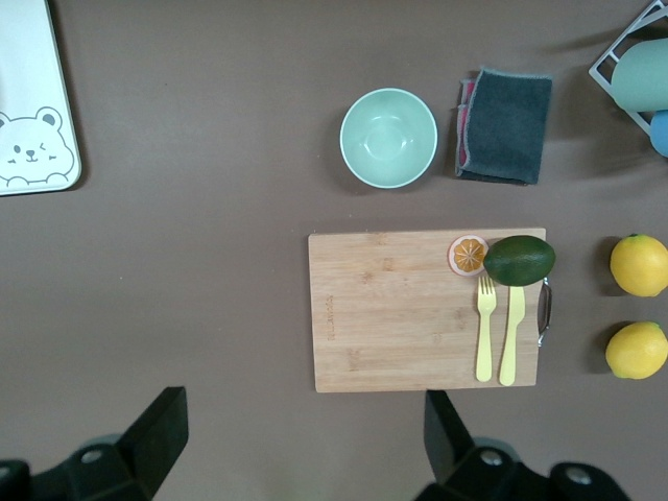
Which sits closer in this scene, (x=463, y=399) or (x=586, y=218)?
(x=586, y=218)

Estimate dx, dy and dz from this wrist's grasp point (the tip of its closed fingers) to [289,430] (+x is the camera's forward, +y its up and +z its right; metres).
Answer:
(0.466, -0.220, -0.063)

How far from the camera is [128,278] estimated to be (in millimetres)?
591

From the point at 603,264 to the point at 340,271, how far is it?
1.244ft

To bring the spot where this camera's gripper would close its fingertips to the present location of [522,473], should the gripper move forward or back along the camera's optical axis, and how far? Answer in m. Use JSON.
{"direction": "back", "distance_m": 0.062}

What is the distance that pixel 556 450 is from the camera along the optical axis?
63.0 cm

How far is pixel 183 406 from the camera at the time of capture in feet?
0.479

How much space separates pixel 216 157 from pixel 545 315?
0.522m

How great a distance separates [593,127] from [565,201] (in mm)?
105

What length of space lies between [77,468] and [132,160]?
1.781ft

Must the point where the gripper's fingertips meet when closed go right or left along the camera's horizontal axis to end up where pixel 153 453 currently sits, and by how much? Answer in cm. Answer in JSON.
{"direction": "left", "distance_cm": 4.5}

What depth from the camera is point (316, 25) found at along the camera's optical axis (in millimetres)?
528

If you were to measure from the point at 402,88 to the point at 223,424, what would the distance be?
56.4cm

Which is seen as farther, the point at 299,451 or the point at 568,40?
the point at 299,451

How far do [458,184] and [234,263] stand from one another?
0.337m

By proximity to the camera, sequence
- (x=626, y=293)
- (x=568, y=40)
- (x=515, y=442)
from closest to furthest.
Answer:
(x=568, y=40) → (x=626, y=293) → (x=515, y=442)

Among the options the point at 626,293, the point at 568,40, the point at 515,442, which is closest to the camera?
the point at 568,40

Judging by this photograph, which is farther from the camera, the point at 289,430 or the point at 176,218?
the point at 289,430

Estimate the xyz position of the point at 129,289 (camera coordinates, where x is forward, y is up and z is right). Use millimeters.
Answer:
(594, -55, -305)

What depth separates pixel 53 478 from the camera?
102mm

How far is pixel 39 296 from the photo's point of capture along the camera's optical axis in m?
0.597

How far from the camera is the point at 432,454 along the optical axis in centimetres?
13.5

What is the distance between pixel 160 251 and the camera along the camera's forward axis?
1.914 feet

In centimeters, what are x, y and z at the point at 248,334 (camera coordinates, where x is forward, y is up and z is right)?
(60.3, -12.3, -13.1)

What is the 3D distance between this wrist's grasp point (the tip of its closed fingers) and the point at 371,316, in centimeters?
42.4

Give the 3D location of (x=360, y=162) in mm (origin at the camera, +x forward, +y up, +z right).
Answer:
(537, 119, 32)

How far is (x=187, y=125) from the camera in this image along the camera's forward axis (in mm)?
552
